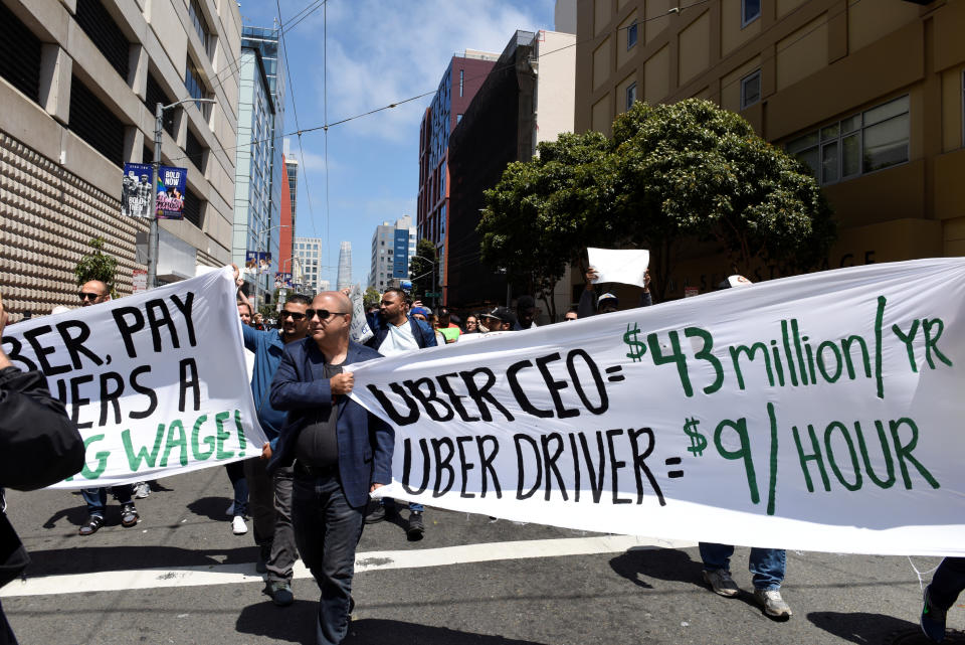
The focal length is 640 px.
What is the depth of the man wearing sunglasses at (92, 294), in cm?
549.6
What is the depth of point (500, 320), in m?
6.86
